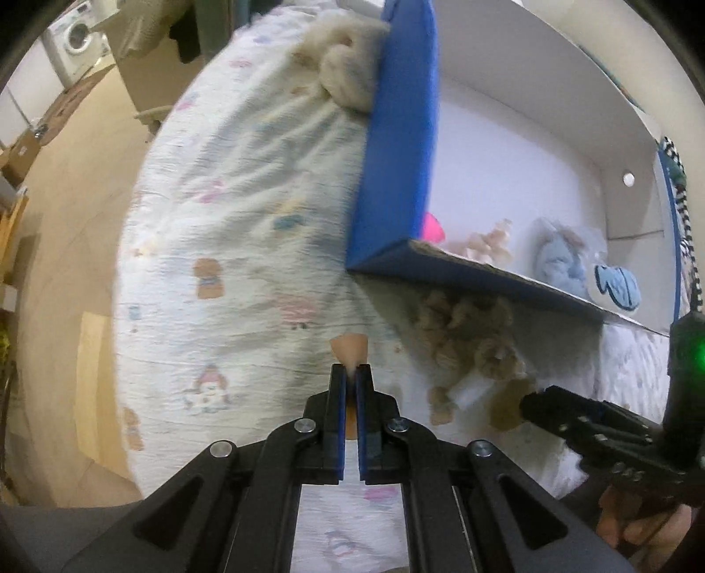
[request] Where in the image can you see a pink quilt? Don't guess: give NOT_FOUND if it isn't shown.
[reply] NOT_FOUND
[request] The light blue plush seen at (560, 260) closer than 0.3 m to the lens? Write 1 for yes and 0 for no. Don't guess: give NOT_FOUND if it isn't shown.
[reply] 1
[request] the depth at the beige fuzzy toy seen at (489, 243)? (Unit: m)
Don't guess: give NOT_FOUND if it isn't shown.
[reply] 0.149
